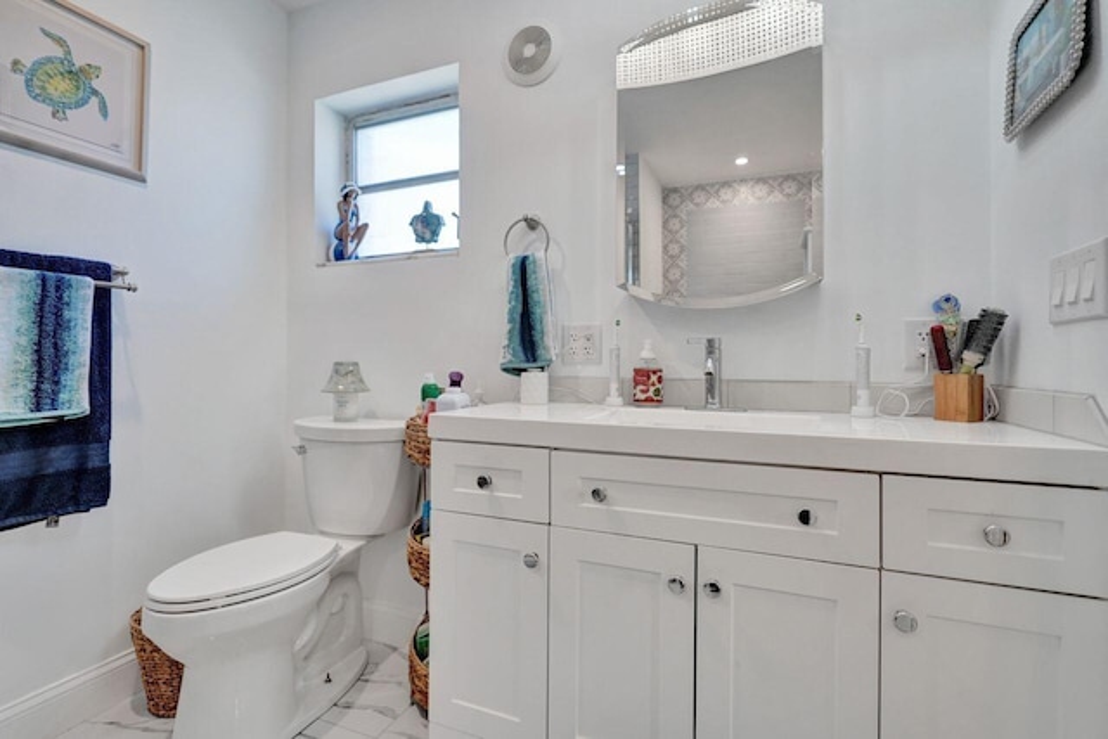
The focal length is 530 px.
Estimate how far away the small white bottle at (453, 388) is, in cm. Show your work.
Opposite edges: (453, 370), (453, 410)
True span ≈ 11.8 cm
Span in pixels = 410 - 370 = 40 px
Distance from the camera = focal length * true span / span in pixels = 530 * 11.8 / 40 = 156.3 cm
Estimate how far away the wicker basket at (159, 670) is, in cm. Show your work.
Opposite edges: (140, 607), (165, 718)
True span ≈ 32.6 cm
Span in pixels = sqrt((165 - 140)^2 + (718 - 607)^2) = 114 px
Distance from the camera = focal length * true span / span in pixels = 530 * 32.6 / 114 = 151.6 cm
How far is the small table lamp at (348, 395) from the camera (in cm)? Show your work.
Opposite edges: (345, 361), (345, 421)
True span ≈ 21.0 cm
Span in pixels = 421 - 361 = 60 px
Distance from the camera = focal length * true span / span in pixels = 530 * 21.0 / 60 = 185.5 cm
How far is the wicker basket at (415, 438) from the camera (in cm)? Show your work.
Opposite edges: (419, 415), (418, 466)
True span ≈ 15.6 cm
Span in pixels = sqrt((419 - 418)^2 + (466 - 415)^2) = 51 px
Distance from the camera = focal length * true span / span in pixels = 530 * 15.6 / 51 = 162.1 cm
